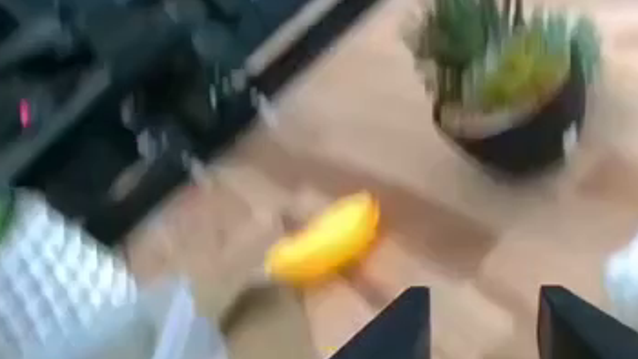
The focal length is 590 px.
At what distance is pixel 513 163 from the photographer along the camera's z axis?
358mm

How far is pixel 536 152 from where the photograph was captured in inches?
13.74

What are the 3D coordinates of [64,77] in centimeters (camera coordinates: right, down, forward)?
(-44.8, -18.2, 118.5)

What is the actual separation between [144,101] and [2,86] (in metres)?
0.768

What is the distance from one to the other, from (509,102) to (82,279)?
39.6 centimetres

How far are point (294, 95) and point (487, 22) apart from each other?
38.2 centimetres

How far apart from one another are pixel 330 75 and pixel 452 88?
1.097 feet

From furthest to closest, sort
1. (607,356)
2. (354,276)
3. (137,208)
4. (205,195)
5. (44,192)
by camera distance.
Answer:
(44,192) > (137,208) > (205,195) > (354,276) > (607,356)

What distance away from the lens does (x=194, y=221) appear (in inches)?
25.36

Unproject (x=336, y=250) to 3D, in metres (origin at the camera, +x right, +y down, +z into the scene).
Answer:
(0.014, 0.050, 0.422)

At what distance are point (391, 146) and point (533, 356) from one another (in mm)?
260

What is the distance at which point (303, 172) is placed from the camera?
574 millimetres

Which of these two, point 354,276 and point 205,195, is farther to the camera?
point 205,195

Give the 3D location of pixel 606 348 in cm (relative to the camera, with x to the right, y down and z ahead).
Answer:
(3.7, 2.2, 7.1)

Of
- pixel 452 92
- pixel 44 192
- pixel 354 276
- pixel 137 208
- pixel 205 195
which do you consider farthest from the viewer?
pixel 44 192

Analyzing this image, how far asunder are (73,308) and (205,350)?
0.594 ft

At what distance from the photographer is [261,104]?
725 millimetres

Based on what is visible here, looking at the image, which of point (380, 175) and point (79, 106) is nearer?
point (380, 175)

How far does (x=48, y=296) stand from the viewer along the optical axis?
52.3cm

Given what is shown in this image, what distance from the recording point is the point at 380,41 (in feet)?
2.264

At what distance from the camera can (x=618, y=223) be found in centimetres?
30.4

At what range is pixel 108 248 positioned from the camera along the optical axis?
0.723m

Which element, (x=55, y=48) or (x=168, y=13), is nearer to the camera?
(x=168, y=13)
